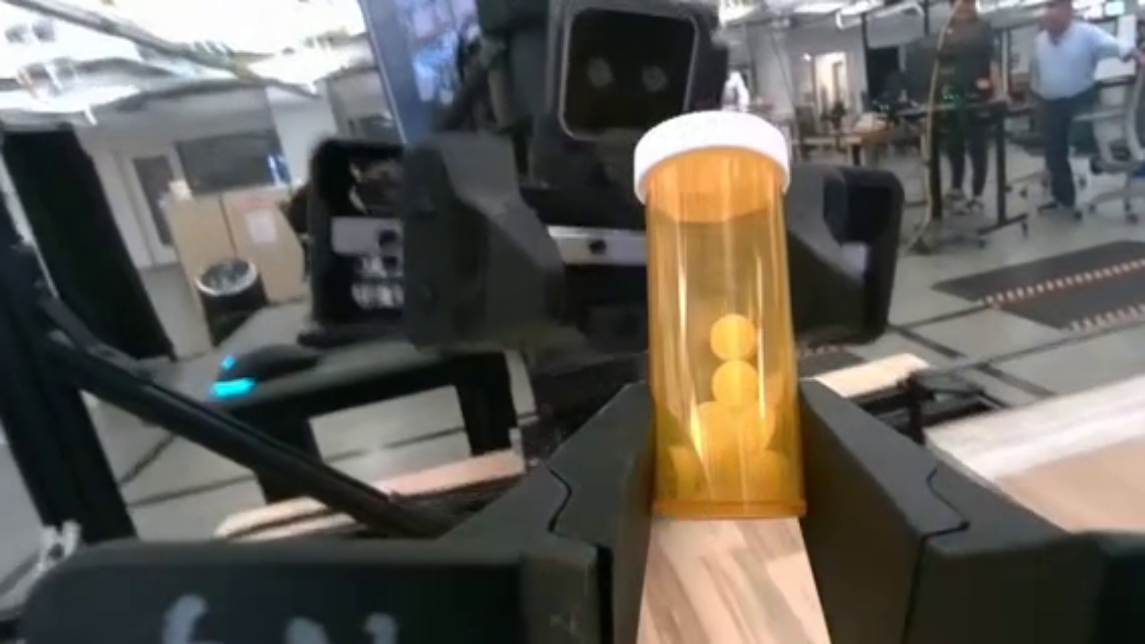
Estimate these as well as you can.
How wide must the gripper open to fit around the small orange medicine bottle near (x=711, y=158)? No need to be exact.
Approx. 0.02 meters
The small orange medicine bottle near (x=711, y=158): how long? No need to be exact.
Approx. 0.06 meters
